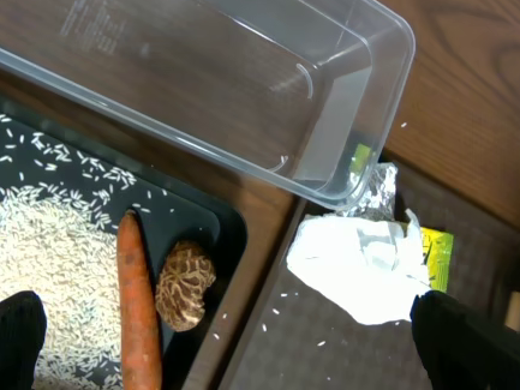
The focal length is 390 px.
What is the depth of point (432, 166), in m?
0.371
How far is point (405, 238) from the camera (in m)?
0.308
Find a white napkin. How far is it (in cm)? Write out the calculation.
Location: (354, 257)
Endpoints: (294, 274), (424, 265)
Apparent size = sqrt((424 - 294)^2 + (274 - 265)^2) = 130 px
Physical size ≈ 10.7 cm
Depth = focal length * physical size / apparent size = 390 * 10.7 / 130 = 32.1 cm
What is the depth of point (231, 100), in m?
0.315
